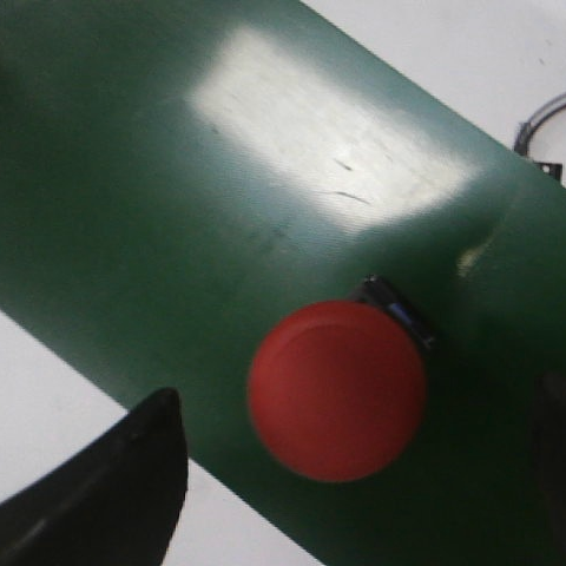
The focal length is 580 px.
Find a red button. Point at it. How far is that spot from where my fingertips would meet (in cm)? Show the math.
Where the fingertips would meet: pixel (362, 427), depth ~ 11.7 cm
Red button: pixel (337, 377), depth ~ 12.1 cm
Forward = object depth - fingertip depth = 12.1 - 11.7 = 0.4 cm
Right of the fingertips ~ -0.5 cm
Down from the fingertips ~ -0.9 cm
Straight-line distance = sqrt(forward**2 + right**2 + down**2) = sqrt(0.4**2 + (-0.5)**2 + (-0.9)**2) = 1.1 cm
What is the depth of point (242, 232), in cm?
19.3
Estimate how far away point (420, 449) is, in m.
0.191
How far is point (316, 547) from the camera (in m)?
0.197
